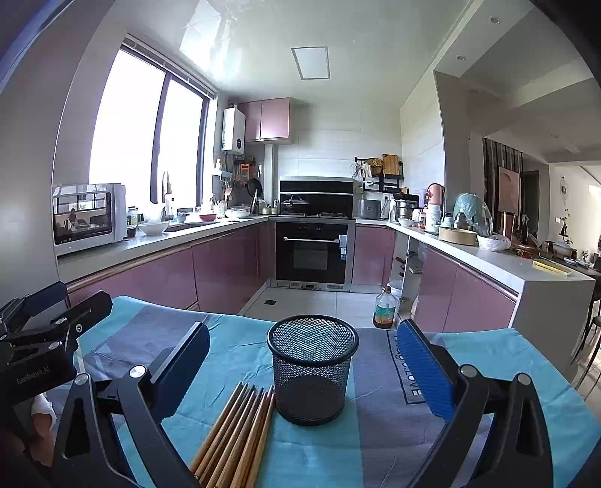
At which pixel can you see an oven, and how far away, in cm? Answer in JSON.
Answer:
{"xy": [313, 251], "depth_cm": 247.0}

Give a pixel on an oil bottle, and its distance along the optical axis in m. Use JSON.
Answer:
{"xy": [384, 307], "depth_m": 1.704}

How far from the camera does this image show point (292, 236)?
96.85 inches

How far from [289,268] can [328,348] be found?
2331 millimetres

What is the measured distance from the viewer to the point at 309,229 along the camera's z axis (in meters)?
2.415

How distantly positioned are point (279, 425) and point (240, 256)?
5.620 feet

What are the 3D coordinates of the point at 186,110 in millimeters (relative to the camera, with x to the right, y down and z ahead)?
(-1165, -1494, 1732)

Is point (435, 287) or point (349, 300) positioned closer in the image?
point (435, 287)

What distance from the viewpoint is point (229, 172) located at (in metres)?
2.436

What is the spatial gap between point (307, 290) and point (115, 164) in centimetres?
221.6

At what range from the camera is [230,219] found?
6.513 ft

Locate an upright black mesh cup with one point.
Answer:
[311,368]

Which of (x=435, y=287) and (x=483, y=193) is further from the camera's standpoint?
(x=483, y=193)

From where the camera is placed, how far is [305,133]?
106.18 inches

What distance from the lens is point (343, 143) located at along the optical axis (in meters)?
2.669

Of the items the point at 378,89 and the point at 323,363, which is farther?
the point at 378,89

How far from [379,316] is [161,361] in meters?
1.847

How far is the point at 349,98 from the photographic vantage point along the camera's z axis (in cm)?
230.7

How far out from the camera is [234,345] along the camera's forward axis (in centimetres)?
34.3

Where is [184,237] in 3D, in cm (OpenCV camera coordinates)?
(-58.0, -11.2, 102.3)
